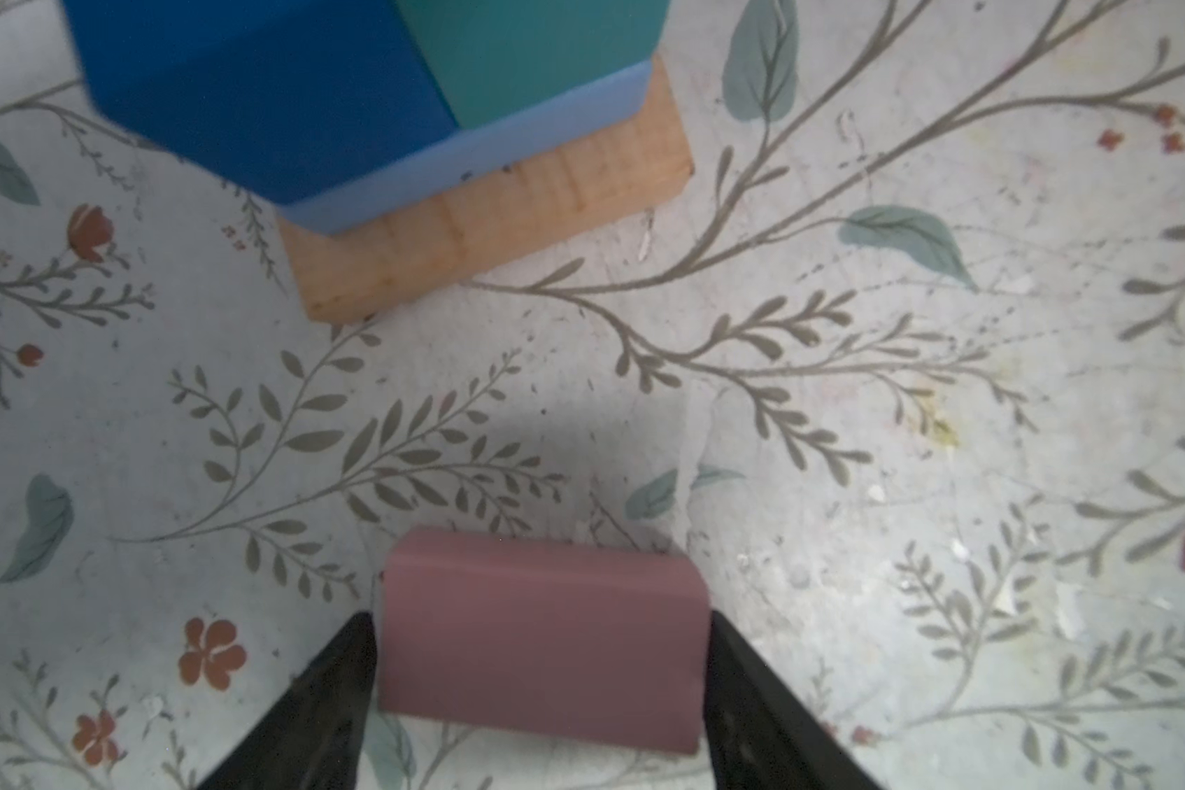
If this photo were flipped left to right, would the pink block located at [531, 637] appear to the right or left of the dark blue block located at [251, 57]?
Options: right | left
left
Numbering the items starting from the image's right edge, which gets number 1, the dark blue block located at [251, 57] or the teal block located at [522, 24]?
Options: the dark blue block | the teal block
the teal block
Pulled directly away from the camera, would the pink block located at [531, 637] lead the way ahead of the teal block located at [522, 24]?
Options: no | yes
yes
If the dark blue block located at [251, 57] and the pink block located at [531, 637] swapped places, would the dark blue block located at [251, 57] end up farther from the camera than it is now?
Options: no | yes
yes
